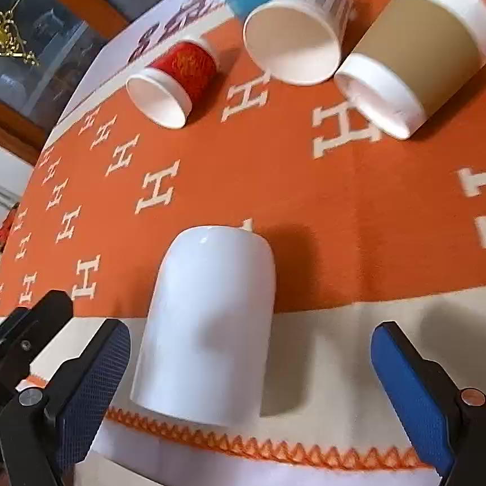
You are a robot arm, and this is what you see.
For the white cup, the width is 5.8 cm.
